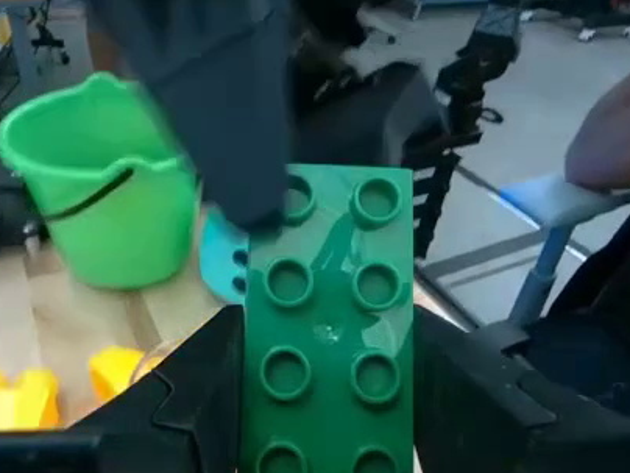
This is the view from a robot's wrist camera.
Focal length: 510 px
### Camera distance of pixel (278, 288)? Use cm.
Approximately 9.5 centimetres.

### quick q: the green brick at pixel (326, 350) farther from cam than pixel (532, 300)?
No.

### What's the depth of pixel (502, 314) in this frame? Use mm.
Approximately 1721 millimetres.

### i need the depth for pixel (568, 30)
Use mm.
Approximately 4793 millimetres.

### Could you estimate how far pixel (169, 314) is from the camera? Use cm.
Approximately 41.0 centimetres.

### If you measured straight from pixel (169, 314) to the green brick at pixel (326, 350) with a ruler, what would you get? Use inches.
Approximately 13.5 inches.

